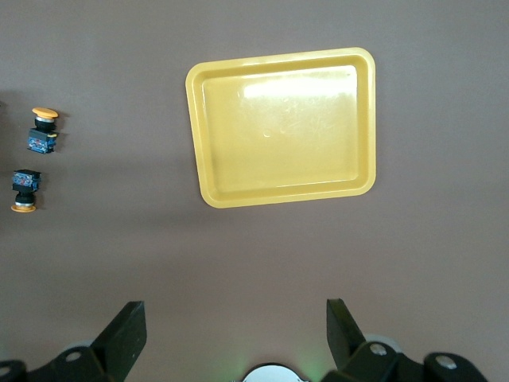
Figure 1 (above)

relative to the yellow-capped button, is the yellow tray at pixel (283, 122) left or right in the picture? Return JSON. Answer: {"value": "right"}
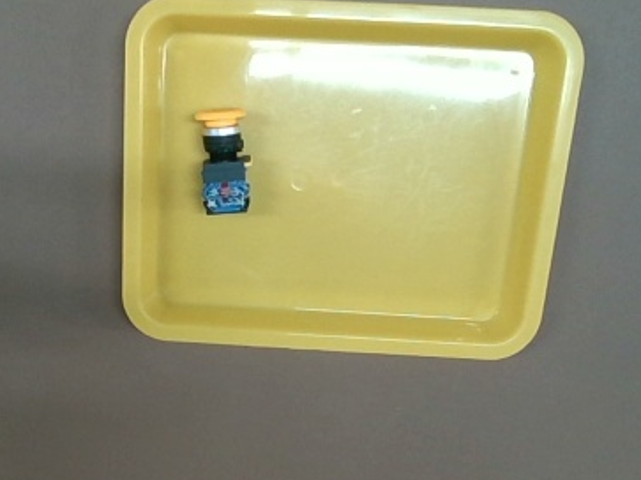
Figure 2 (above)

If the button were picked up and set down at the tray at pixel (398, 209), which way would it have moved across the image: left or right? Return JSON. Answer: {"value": "right"}
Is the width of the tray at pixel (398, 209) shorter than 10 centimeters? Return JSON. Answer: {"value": false}
